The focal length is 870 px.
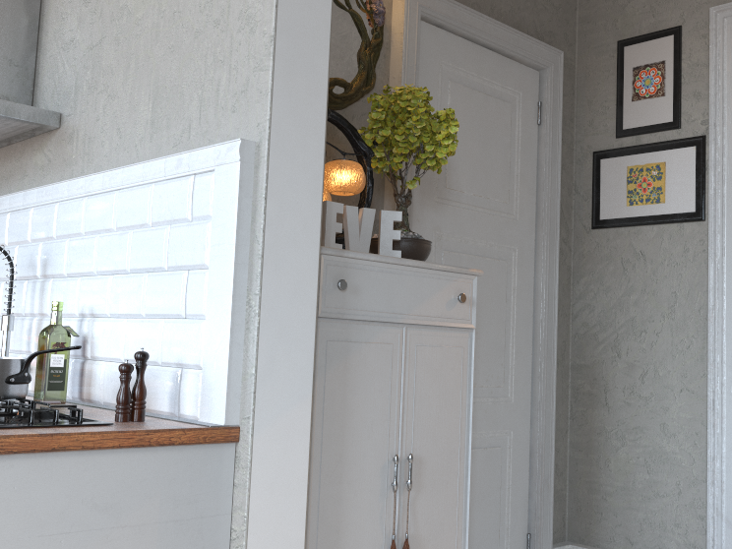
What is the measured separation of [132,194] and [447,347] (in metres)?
0.98

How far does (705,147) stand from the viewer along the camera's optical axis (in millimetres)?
3308

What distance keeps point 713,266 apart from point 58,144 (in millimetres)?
2361

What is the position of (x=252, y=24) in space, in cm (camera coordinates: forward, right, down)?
(210, -28, -61)

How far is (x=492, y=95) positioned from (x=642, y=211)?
0.77 m

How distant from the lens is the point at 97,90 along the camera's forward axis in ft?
8.78

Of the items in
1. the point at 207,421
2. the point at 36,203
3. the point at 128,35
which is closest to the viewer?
the point at 207,421

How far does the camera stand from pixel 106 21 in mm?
2676

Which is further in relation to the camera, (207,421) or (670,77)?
(670,77)

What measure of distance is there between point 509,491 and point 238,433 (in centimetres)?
164

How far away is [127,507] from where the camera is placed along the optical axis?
181 cm

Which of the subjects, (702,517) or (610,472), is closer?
(702,517)

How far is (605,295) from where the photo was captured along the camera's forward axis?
357 cm

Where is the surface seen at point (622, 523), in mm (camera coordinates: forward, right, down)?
(3428, 1004, 977)

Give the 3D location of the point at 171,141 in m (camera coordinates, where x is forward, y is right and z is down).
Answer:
(2.33, -0.52, -0.36)

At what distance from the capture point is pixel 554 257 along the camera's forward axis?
351cm

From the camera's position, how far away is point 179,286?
2150mm

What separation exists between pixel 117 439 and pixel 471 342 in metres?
1.15

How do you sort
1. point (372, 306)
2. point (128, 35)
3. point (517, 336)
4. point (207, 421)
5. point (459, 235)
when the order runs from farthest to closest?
1. point (517, 336)
2. point (459, 235)
3. point (128, 35)
4. point (372, 306)
5. point (207, 421)

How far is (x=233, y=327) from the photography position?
6.54ft

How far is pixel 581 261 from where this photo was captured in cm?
366

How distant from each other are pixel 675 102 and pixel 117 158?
7.07ft

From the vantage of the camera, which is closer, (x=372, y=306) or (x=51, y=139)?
(x=372, y=306)
